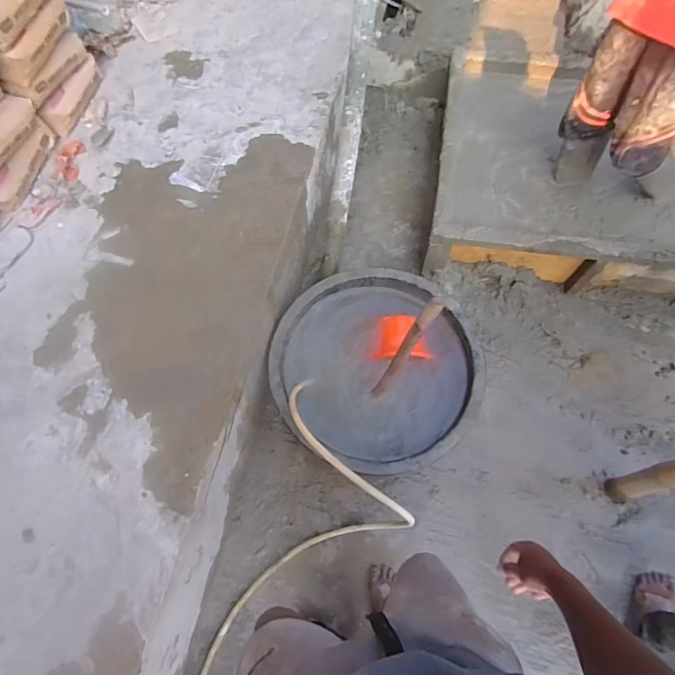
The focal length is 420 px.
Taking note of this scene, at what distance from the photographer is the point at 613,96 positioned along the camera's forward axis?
1.213 m

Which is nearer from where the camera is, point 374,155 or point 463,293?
point 463,293

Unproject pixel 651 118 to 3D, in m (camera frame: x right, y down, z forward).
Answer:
(0.812, -0.569, 1.130)

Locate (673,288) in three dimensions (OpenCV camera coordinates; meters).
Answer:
(1.148, -0.167, 1.488)

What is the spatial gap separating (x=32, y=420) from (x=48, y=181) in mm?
814

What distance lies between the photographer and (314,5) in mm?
1741

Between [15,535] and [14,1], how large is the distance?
57.19 inches

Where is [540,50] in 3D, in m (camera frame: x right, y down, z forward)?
(0.867, -1.232, 1.844)

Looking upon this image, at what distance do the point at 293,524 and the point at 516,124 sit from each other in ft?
5.481

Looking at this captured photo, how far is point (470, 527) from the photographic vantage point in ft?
4.665

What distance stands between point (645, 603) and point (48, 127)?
2.425m

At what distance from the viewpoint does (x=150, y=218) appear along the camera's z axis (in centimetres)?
138.3

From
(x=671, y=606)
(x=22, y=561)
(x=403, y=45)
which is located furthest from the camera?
(x=403, y=45)

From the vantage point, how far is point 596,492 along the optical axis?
4.657 feet

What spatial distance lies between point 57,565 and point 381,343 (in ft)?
3.481

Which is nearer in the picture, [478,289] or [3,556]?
[3,556]

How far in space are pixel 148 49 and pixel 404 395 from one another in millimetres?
1676

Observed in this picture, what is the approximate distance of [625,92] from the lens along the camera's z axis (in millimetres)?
1182

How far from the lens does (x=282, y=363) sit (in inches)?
54.22

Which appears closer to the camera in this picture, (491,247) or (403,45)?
(491,247)

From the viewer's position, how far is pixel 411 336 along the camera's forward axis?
1.053m

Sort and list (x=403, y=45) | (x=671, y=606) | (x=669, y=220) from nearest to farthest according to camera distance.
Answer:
1. (x=671, y=606)
2. (x=669, y=220)
3. (x=403, y=45)

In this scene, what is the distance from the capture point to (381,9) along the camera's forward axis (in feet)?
6.493
